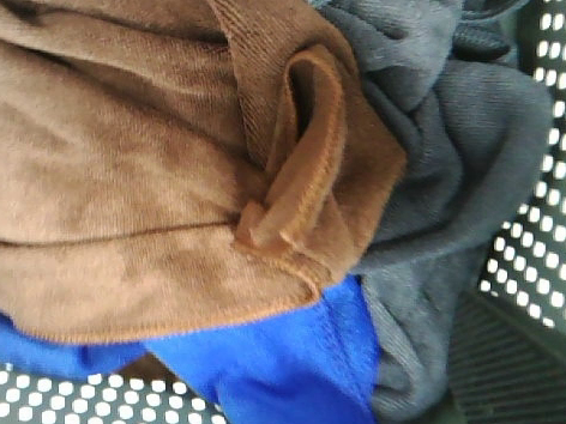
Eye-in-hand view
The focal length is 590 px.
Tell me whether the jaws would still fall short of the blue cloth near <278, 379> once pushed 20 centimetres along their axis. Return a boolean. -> False
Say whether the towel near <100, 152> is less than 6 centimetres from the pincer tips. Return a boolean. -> False
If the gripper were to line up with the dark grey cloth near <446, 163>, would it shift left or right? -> Right
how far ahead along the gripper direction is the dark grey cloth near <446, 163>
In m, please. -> Roughly 0.098 metres
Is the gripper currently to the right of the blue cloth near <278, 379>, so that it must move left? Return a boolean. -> False
